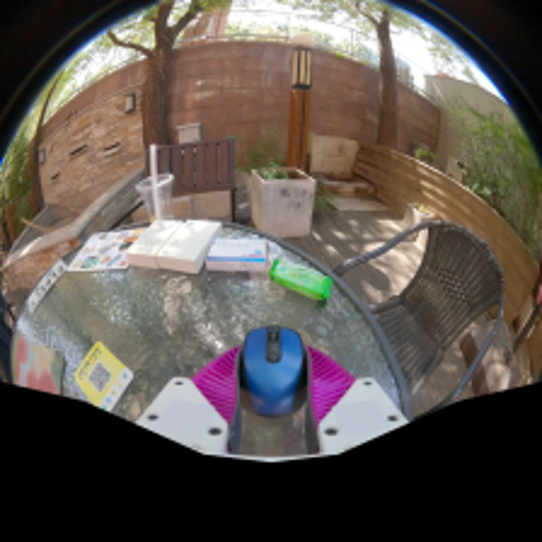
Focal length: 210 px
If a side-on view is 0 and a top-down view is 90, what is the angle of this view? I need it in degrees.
around 42°
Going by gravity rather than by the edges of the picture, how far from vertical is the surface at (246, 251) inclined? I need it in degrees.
around 88°
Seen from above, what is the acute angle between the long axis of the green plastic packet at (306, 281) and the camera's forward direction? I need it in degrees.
around 68°
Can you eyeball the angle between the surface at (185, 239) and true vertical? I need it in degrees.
around 88°
